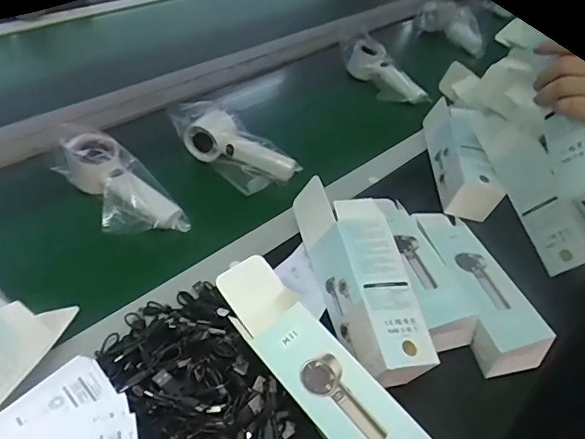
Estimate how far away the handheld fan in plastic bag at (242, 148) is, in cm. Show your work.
Edge pixels: (172, 104), (279, 183)
Physical size: about 18.7 cm
Apparent size = sqrt((279 - 172)^2 + (183 - 104)^2) = 133 px
Focal length: about 470 px
Depth = focal length * physical size / apparent size = 470 * 18.7 / 133 = 66.1 cm
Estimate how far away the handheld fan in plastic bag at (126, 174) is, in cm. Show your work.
Edge pixels: (58, 127), (190, 229)
Physical size: about 20.4 cm
Apparent size = sqrt((190 - 58)^2 + (229 - 127)^2) = 167 px
Depth = focal length * physical size / apparent size = 470 * 20.4 / 167 = 57.4 cm
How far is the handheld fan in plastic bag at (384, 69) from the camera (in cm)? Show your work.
Edge pixels: (351, 36), (414, 104)
Physical size: about 16.9 cm
Apparent size = sqrt((414 - 351)^2 + (104 - 36)^2) = 93 px
Depth = focal length * physical size / apparent size = 470 * 16.9 / 93 = 85.4 cm
